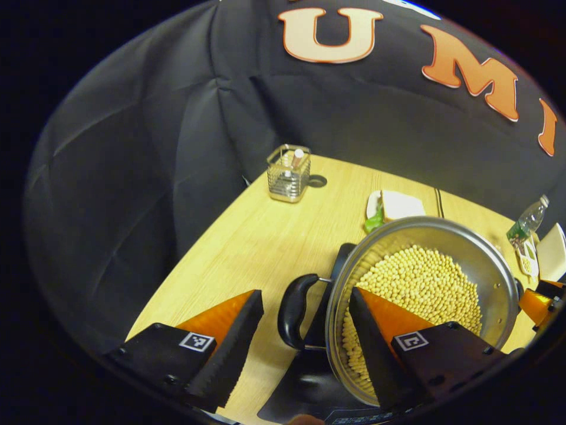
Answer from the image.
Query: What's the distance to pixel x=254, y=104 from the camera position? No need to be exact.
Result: 19 in
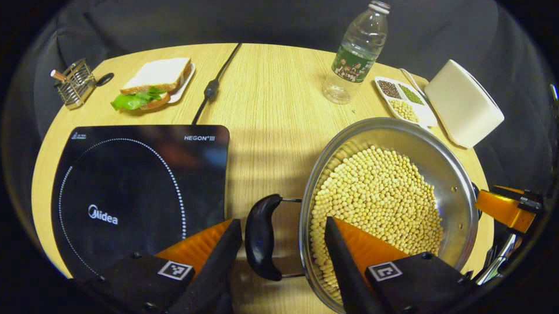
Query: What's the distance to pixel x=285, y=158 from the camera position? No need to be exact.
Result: 8 in
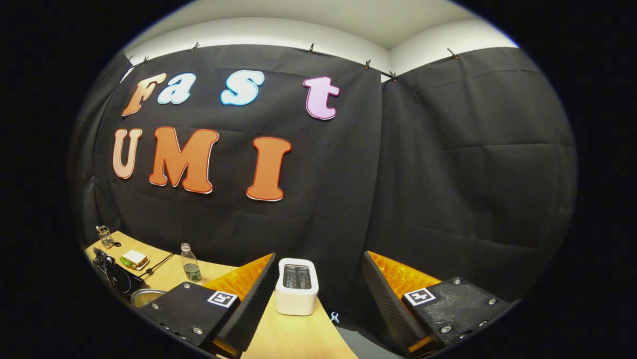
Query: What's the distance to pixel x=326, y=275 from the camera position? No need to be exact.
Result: 30 in
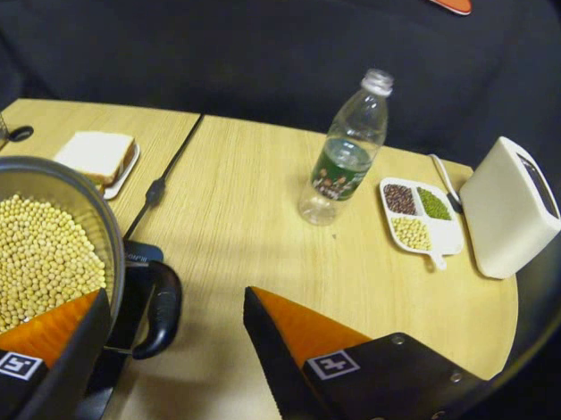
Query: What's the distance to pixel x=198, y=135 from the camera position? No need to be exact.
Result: 19 in
